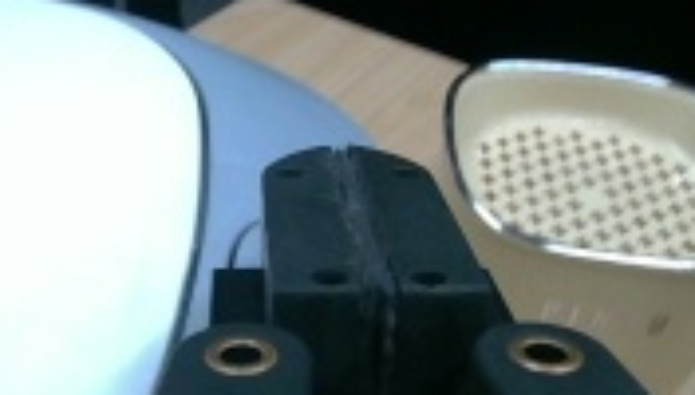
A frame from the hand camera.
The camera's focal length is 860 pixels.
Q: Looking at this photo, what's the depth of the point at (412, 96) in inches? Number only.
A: 25.5
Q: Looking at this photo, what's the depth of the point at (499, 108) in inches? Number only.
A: 16.9
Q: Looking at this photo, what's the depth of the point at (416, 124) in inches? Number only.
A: 24.4
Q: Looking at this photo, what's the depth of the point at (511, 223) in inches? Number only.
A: 13.4
